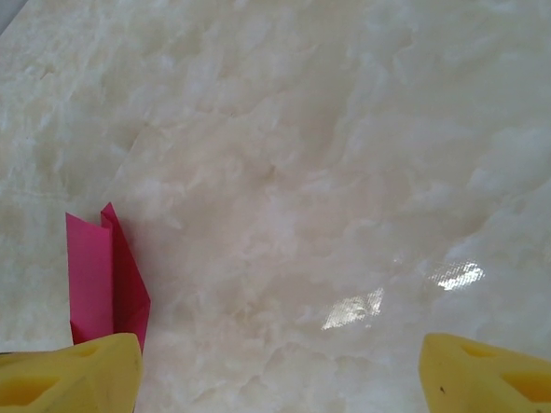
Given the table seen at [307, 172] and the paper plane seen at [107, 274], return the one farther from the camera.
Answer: paper plane
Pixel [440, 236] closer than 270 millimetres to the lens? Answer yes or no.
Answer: Yes.
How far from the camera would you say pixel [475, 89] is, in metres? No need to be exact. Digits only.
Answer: 0.18
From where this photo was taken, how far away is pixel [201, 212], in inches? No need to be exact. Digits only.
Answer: 10
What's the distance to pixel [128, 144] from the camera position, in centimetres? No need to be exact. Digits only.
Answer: 29
